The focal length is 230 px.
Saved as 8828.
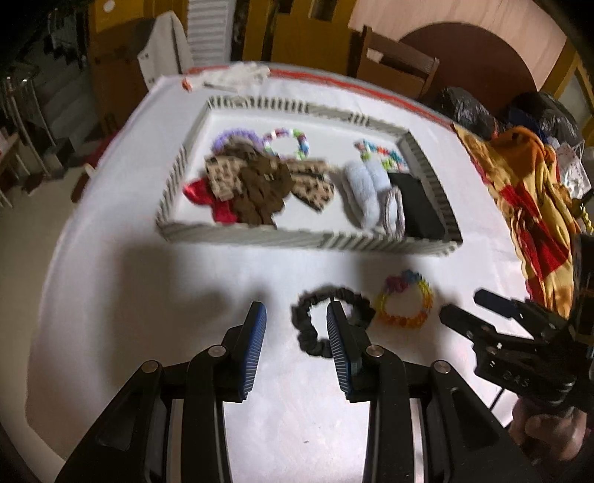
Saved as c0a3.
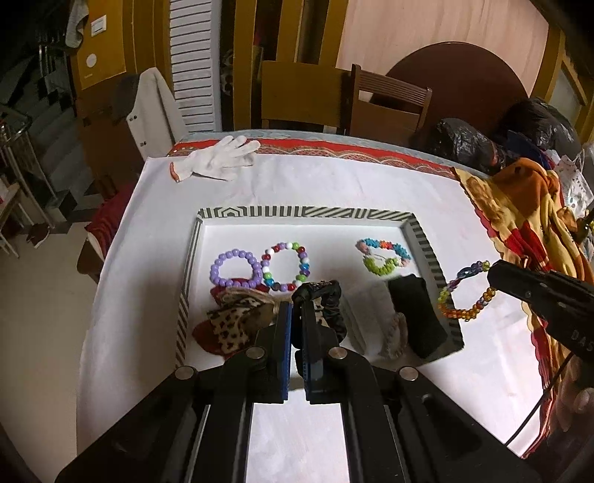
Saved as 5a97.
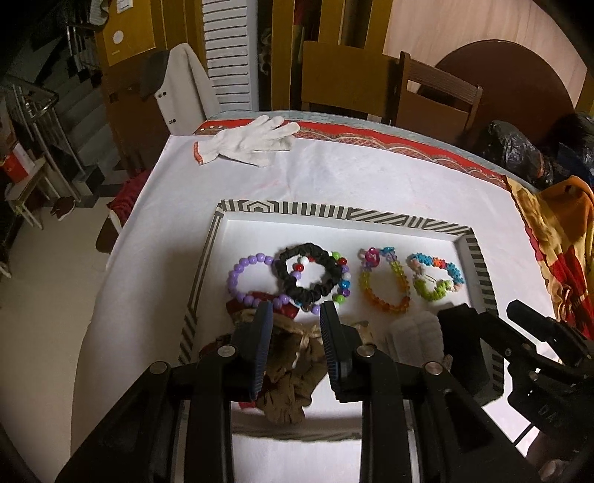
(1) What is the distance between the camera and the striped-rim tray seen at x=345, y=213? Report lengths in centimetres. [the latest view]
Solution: 25.0
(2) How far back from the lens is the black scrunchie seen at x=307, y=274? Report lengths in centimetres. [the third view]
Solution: 24.0
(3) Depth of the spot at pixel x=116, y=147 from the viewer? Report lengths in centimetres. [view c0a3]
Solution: 66.3
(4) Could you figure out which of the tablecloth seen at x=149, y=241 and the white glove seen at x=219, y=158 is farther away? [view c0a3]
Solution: white glove
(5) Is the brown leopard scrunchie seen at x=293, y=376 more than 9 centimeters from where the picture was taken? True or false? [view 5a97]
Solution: True
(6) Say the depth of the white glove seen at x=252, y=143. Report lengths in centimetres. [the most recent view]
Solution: 35.4
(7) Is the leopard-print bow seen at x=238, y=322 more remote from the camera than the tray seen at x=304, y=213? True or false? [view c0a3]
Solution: False
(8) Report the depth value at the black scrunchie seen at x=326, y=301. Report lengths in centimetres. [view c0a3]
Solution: 13.4
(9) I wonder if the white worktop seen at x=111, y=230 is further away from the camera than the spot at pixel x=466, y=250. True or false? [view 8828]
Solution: False
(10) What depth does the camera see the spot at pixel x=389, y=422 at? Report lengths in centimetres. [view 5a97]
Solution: 4.4
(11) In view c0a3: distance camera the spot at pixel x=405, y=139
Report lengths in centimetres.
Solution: 87.7
